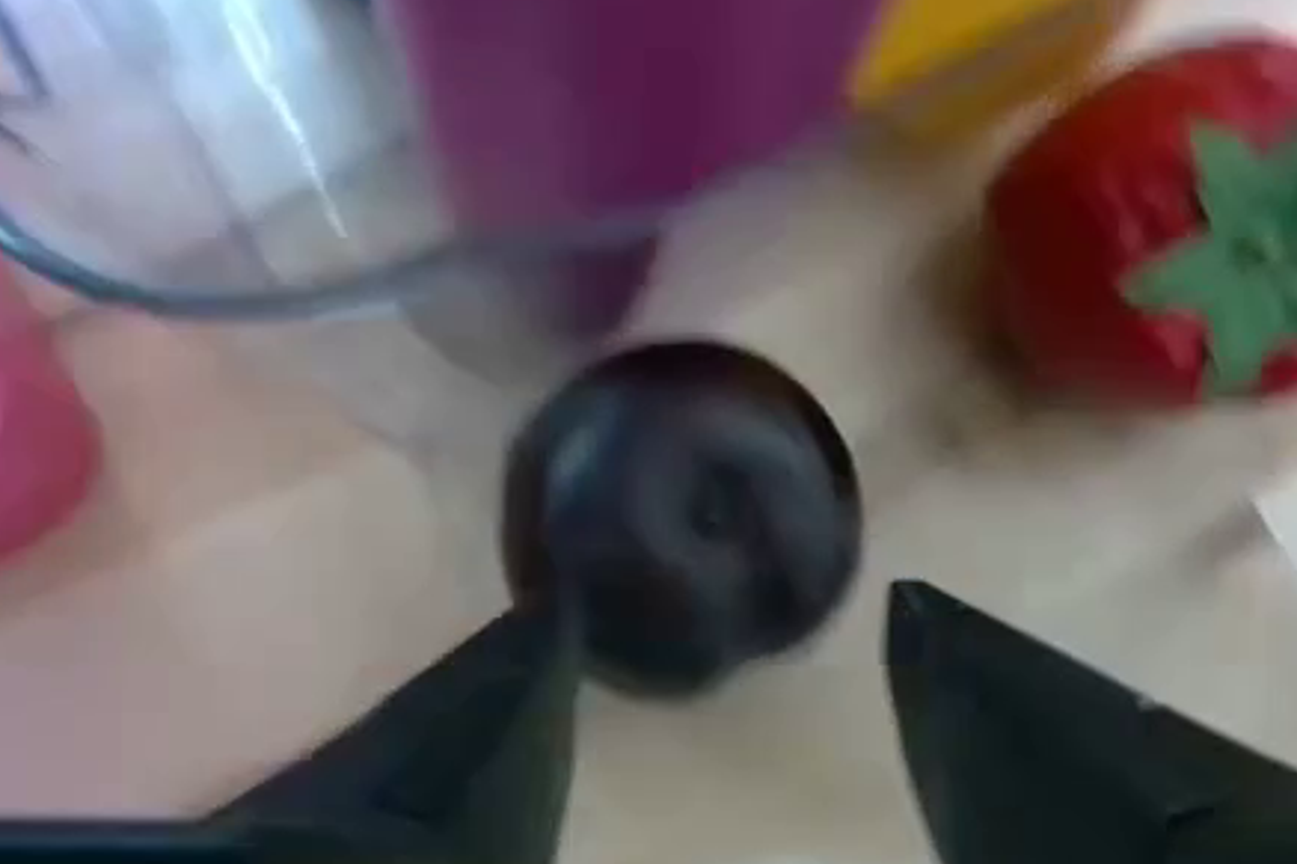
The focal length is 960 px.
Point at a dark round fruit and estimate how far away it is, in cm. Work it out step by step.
Position in the image: (684, 512)
Edge pixels: (512, 592), (838, 435)
Size in pixels = √((838 - 512)² + (592 - 435)²) = 362 px
True size ≈ 5.3 cm
Distance from the camera = focal length · true size / size in pixels = 960 · 5.3 / 362 = 14.1 cm
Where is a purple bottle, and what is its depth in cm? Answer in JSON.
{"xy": [618, 54], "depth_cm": 10.2}
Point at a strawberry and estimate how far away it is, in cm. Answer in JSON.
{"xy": [1209, 218], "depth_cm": 14.0}
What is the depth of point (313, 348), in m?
0.185
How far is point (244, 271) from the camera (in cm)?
18.7
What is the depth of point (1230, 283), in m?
0.143
